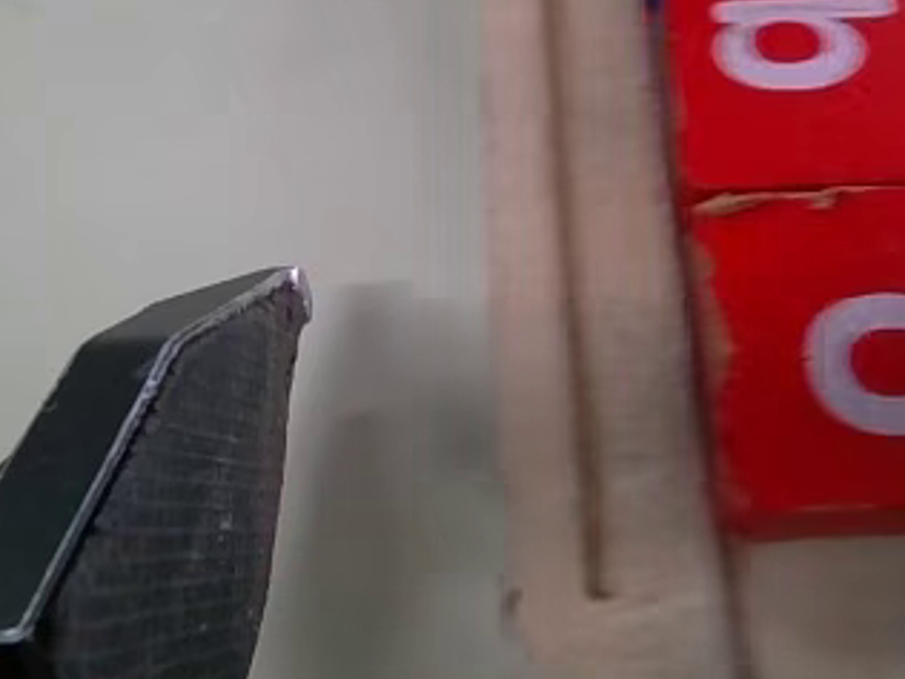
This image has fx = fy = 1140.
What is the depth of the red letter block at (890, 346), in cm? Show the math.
Physical size ≈ 3.1 cm
Opposite edges: (881, 189), (902, 529)
Size in pixels = √((902 − 881)² + (529 − 189)²) = 341 px
Distance = focal length × physical size / size in pixels = 1140 × 3.1 / 341 = 10.4 cm
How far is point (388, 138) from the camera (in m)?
0.12
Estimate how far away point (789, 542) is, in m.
0.10
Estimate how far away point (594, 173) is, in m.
0.12
